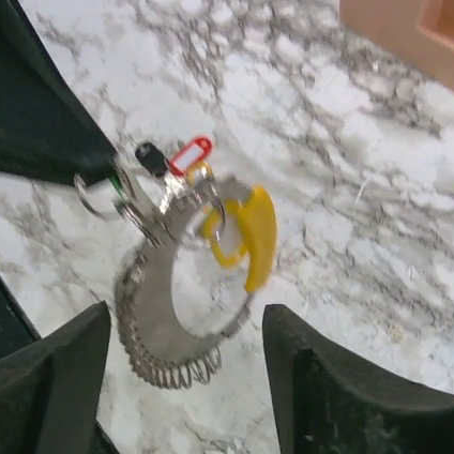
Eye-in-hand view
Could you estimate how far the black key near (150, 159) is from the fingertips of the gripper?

0.295 meters

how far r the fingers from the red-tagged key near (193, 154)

0.278 meters

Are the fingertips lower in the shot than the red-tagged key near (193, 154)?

yes

